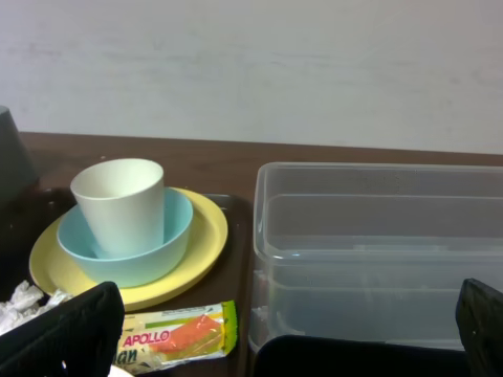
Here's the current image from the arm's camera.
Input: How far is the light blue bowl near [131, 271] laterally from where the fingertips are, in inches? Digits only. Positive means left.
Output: +5.1
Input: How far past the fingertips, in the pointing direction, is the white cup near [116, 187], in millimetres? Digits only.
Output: 220
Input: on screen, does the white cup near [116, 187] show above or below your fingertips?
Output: above
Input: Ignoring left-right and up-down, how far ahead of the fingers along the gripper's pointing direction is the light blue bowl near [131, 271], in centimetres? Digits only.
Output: 16.0
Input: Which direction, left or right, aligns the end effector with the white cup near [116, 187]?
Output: left
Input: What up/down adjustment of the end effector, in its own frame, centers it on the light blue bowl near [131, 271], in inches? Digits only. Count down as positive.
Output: +4.5
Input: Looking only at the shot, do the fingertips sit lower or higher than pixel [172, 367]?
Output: higher
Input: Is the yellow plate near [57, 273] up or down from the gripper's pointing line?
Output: down
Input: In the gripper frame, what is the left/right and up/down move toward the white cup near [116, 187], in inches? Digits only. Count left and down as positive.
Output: +6.3, +2.5
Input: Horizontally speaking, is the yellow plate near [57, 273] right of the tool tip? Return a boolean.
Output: false
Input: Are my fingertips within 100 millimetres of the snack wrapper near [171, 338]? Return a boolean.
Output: false
